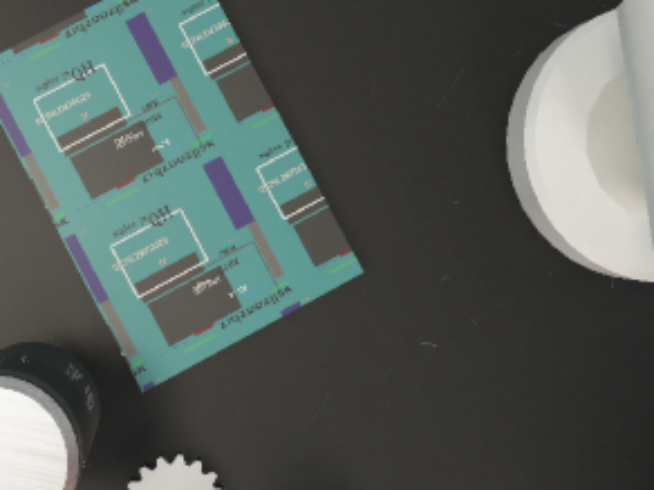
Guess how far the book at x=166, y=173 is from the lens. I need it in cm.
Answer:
Around 51.7cm
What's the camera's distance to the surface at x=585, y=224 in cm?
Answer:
Around 52.3cm
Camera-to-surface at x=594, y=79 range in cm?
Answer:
Around 52.3cm
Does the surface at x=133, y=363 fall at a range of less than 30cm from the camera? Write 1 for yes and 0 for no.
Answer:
0
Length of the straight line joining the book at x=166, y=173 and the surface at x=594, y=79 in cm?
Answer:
Around 20.9cm
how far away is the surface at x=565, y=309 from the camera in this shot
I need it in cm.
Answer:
Around 55.9cm
